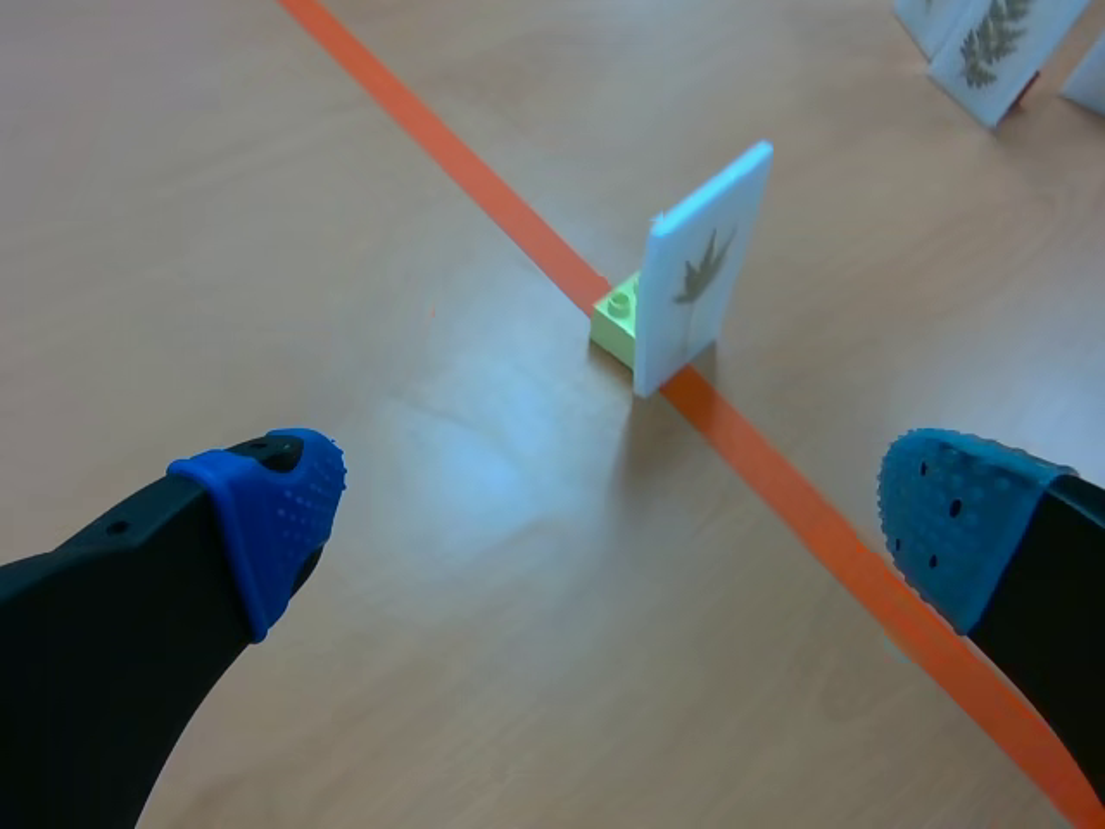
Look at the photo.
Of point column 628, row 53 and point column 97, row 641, point column 628, row 53 is lower.
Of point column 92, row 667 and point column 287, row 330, point column 287, row 330 is lower.
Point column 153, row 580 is 14.3 centimeters above the table.
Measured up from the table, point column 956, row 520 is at 13.9 centimeters.
